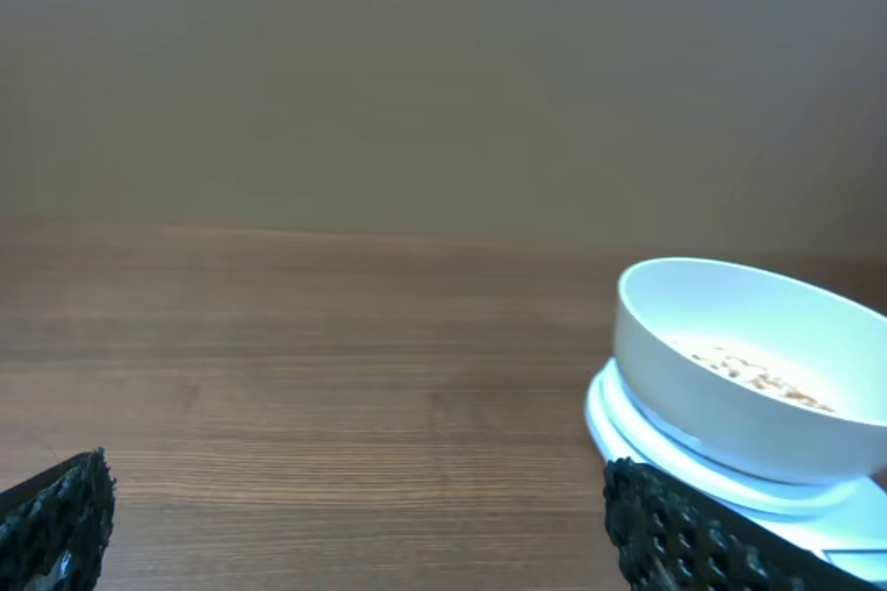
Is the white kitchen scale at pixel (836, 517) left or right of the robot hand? From what I can see, right.
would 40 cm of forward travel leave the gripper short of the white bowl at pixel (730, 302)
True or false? False.
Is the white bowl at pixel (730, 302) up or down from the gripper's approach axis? In gripper coordinates, the vertical direction toward the white bowl at pixel (730, 302) is down.
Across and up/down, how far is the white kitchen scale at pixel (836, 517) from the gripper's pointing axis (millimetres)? It's 250 mm right and 160 mm down in the gripper's frame.
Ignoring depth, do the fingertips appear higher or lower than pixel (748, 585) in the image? In the image, the fingertips appear higher than pixel (748, 585).
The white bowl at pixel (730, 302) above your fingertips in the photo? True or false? True.
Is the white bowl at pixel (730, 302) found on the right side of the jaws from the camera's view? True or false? True.
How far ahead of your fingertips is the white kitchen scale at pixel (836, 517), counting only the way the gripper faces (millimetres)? 133 mm forward.
